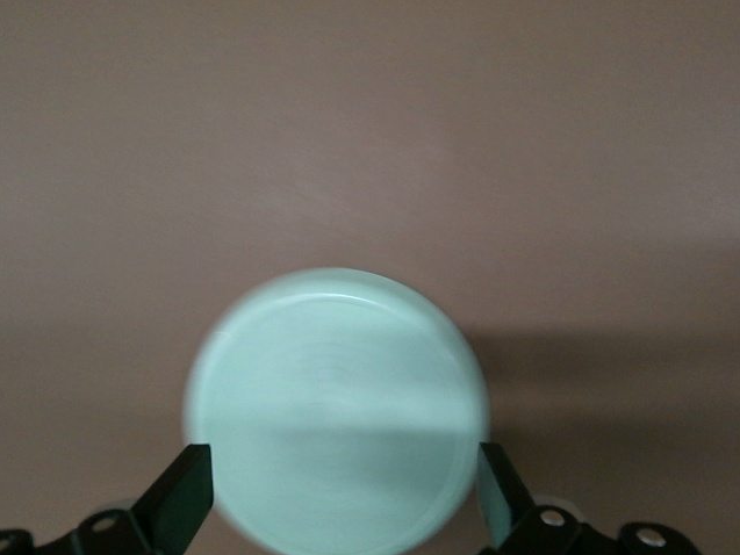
1. Please determine how far apart the plate at (x=335, y=405) and the surface at (x=338, y=298) are. I need it in m. Return JSON.
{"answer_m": 0.060}
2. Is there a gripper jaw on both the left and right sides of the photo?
Yes, there is one jaw on each side near the bottom.
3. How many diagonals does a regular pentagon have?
Five
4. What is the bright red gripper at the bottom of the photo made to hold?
The gripper at the bottom of the photo is black, not bright red, and what it is made to hold isn't shown.
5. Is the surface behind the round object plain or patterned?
Plain
